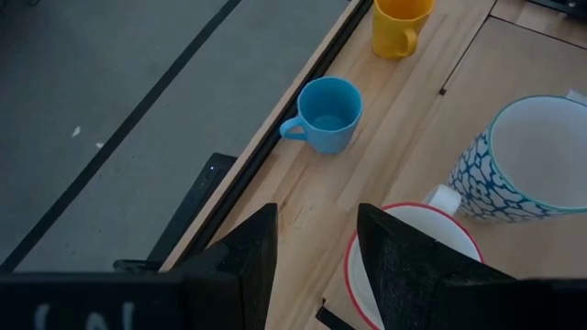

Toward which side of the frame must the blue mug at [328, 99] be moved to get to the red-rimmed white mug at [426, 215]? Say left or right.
right
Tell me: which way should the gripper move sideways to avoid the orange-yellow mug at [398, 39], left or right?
left
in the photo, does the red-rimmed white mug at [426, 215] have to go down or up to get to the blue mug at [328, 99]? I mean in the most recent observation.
up
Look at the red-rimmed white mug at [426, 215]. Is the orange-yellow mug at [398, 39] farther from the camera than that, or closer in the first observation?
farther
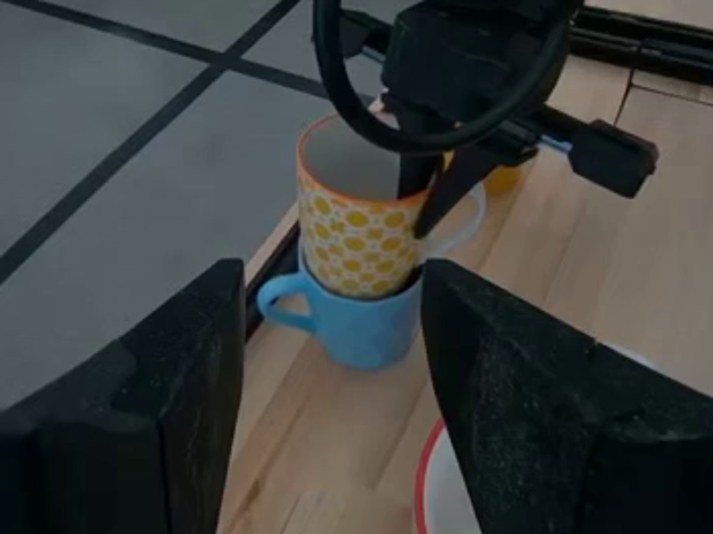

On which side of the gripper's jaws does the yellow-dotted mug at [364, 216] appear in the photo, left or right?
right
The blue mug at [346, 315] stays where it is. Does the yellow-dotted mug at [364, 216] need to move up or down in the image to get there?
down
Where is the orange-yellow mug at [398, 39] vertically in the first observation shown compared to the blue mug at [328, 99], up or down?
up
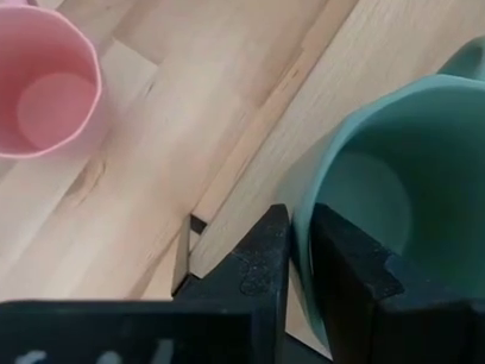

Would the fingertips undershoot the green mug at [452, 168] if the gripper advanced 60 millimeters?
no
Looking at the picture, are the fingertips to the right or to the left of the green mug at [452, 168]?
left
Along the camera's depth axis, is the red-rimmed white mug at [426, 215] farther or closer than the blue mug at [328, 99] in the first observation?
closer
